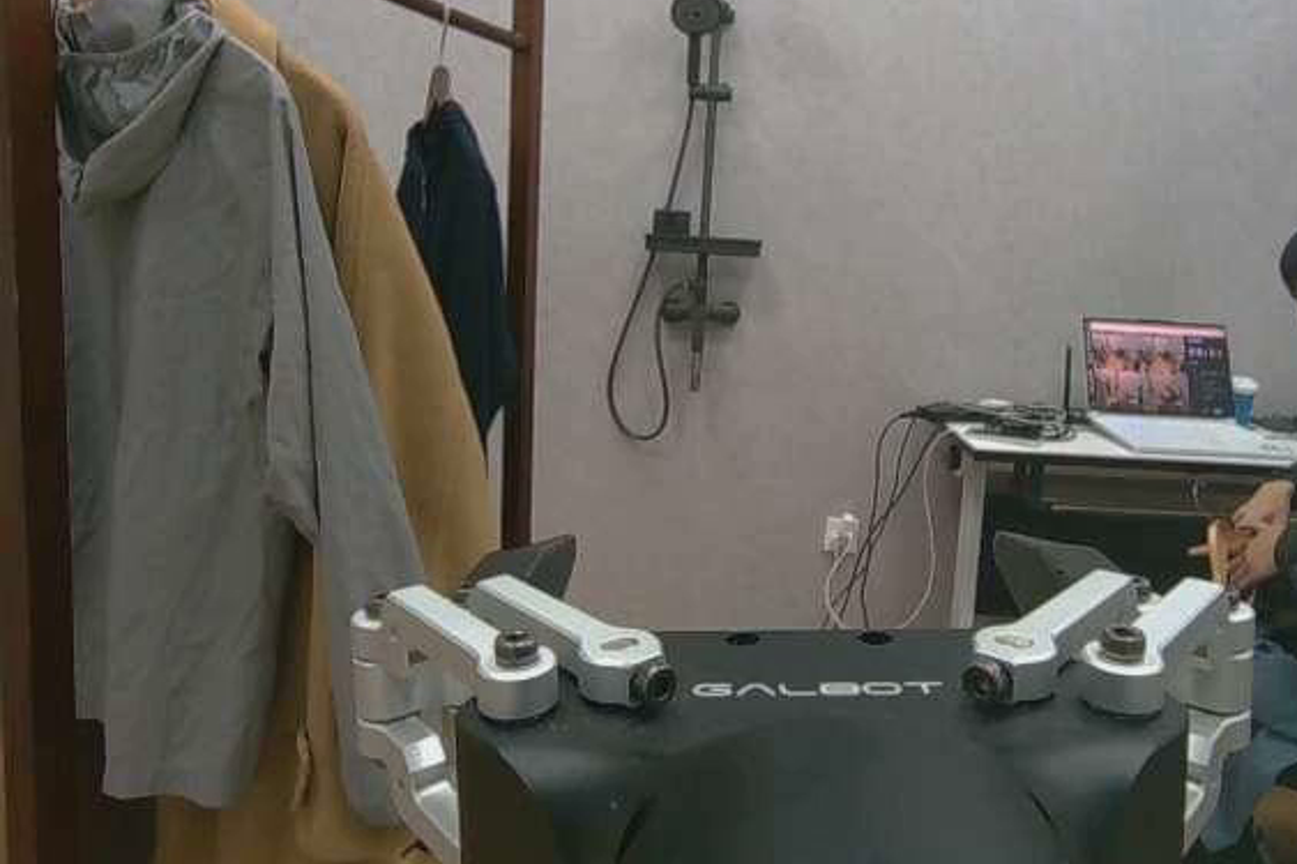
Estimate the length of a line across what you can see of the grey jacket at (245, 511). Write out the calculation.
Physical size ~ 61.4 cm
Opposite edges: (231, 40), (254, 772)
Apparent size = sqrt((254 - 231)**2 + (772 - 40)**2) = 732 px
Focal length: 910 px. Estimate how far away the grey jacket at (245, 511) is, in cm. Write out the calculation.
Depth = focal length * physical size / apparent size = 910 * 61.4 / 732 = 76.3 cm
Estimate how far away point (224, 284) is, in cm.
75.8
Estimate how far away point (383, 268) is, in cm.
78.7
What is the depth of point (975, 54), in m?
2.232
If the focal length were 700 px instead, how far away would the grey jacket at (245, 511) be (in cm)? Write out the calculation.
Depth = focal length * physical size / apparent size = 700 * 61.4 / 732 = 58.7 cm
